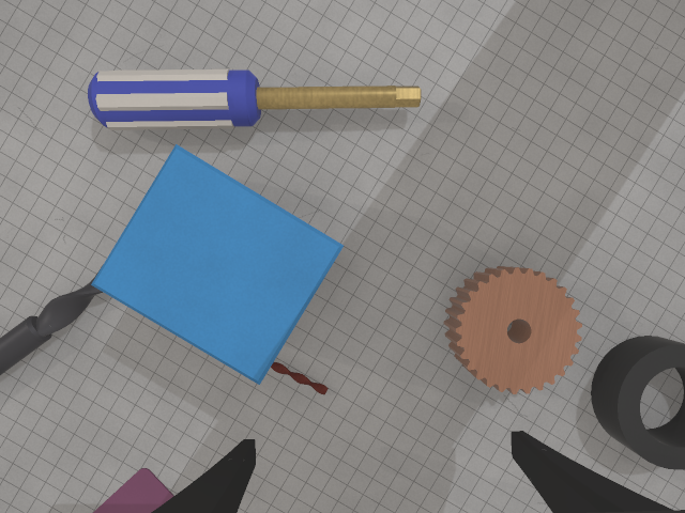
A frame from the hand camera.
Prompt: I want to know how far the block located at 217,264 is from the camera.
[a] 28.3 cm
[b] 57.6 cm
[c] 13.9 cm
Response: [c] 13.9 cm

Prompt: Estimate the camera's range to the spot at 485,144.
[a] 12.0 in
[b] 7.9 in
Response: [b] 7.9 in

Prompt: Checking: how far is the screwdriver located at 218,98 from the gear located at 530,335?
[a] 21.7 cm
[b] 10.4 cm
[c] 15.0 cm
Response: [c] 15.0 cm

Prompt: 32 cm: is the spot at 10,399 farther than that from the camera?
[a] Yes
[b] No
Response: [b] No

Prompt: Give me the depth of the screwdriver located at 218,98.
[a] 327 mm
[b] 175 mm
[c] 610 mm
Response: [b] 175 mm

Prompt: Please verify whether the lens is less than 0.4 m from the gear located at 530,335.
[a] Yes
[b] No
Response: [a] Yes

